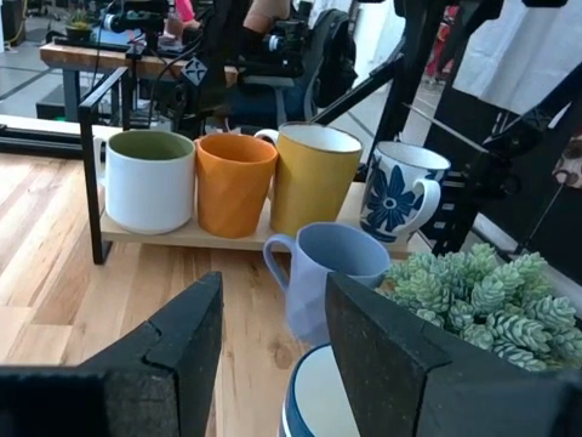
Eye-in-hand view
Input: If a laser dot intended for the white mug seen at <148, 176> fell on the orange mug seen at <239, 176>, would the dot be off to the right or left of where it should be?
A: right
B: left
Output: A
Input: Tallying items from right to left across the image, does the white mug seen at <148, 176> get tallied before the blue flower seen at <391, 200>?
A: no
B: yes
Output: A
Input: A curtain drawn across the picture starting from the right side would cover which first, the blue flower seen at <391, 200> or the orange mug seen at <239, 176>?
A: the blue flower
B: the orange mug
Output: A
